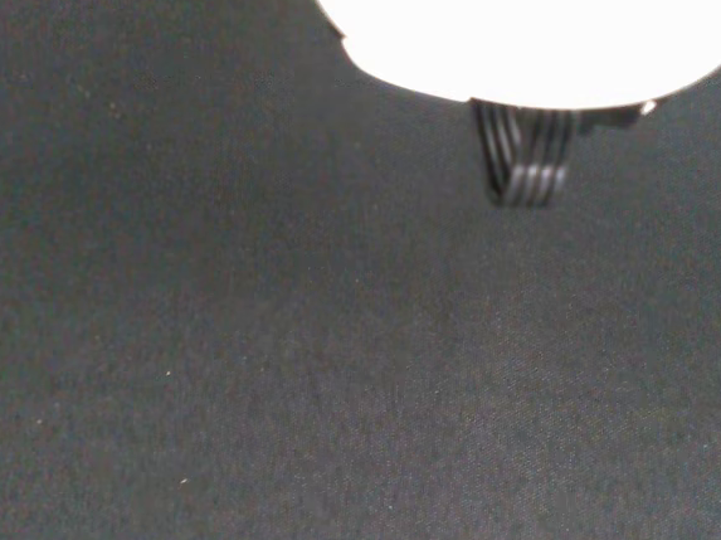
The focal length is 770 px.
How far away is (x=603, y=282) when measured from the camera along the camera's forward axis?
218 mm

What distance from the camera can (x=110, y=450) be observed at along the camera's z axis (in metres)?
0.22

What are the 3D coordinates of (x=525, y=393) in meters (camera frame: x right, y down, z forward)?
(0.047, 0.035, 0.218)

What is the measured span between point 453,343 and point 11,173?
0.13 metres

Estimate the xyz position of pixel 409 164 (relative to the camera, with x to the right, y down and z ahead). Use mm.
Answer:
(14, -30, 219)

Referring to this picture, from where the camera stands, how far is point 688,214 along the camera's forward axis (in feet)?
0.71

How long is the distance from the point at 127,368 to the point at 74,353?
1.5 centimetres

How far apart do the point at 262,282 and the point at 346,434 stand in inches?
1.96

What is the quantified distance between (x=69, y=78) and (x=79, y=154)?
0.02 meters

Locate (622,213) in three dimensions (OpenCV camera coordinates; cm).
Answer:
(7.4, -1.6, 21.8)

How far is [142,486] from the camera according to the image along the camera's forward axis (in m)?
0.22

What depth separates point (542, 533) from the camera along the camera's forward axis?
21.8cm

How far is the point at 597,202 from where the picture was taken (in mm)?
218

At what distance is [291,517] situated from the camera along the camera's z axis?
0.720 ft

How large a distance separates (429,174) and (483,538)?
105 mm

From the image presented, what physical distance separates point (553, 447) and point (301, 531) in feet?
0.25

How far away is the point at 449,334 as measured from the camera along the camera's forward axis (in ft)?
0.72

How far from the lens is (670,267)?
0.22 metres
